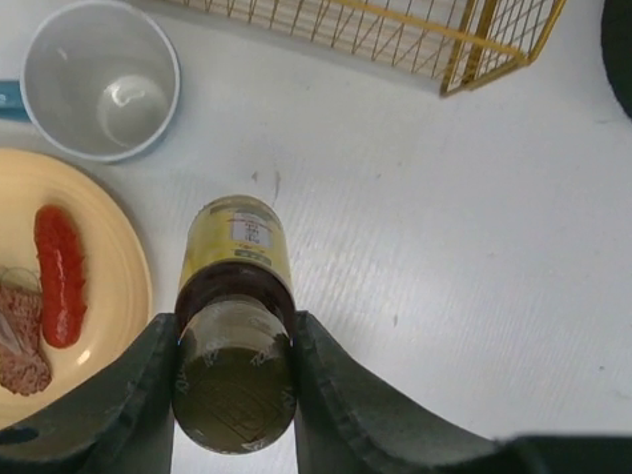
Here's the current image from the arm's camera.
camera to the spot at (618, 97) distance pls
Answer: 43.0 cm
Looking at this photo, what's the depth of the spot at (15, 400)?
Answer: 37.0 cm
How far does the camera sit from the spot at (100, 21)?
Answer: 29.6 cm
depth from camera for the spot at (407, 269)
Answer: 41.6 cm
Give me the range from the camera to the spot at (323, 340).
Answer: 12.3 cm
Distance of the spot at (200, 272) from the lens?
Answer: 16.9 cm
The spot at (100, 21) to the spot at (323, 340), how far?
Answer: 24.9 cm
Straight-line distance, the spot at (618, 97) to the spot at (148, 448)?
Answer: 43.2 cm
